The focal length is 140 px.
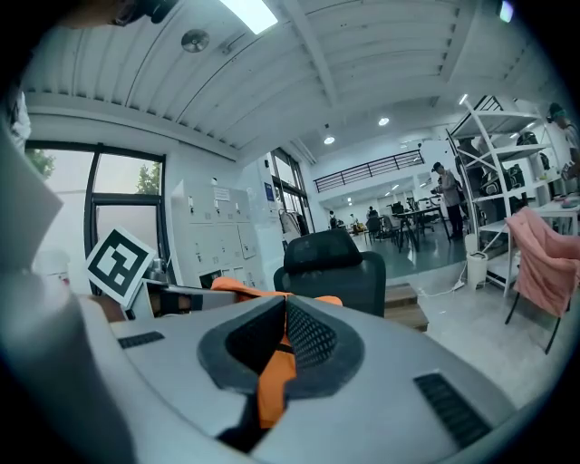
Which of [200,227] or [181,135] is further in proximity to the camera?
[181,135]

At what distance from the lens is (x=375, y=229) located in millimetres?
3575

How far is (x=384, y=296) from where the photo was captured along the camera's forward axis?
45.7cm

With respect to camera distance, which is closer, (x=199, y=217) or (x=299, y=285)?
(x=299, y=285)

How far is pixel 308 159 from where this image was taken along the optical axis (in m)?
4.931

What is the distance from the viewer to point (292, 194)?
4571 mm

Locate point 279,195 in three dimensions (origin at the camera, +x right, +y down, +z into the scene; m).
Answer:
(-0.245, -1.064, 3.997)

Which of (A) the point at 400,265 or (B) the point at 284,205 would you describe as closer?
(A) the point at 400,265

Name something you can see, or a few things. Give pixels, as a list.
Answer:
- orange bag [274,374]

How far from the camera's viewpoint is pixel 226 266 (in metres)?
1.325

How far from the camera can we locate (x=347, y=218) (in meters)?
5.036

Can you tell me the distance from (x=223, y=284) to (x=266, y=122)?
7.857ft

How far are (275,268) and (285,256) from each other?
1459mm

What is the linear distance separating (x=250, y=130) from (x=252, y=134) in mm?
96

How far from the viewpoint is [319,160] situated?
4.877 m

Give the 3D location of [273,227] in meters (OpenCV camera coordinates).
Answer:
(-0.232, -0.050, 2.169)

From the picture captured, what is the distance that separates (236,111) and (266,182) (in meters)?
1.768

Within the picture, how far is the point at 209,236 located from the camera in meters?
1.238
